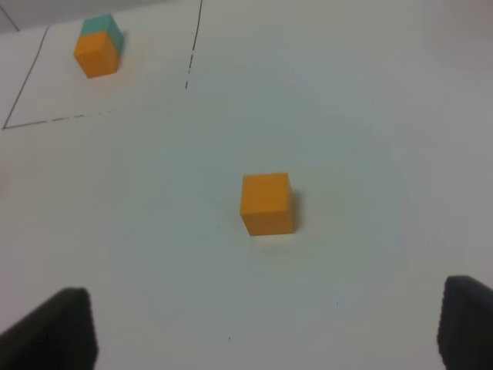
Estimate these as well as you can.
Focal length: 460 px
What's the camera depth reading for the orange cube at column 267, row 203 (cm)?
37.6 cm
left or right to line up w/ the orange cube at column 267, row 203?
Right
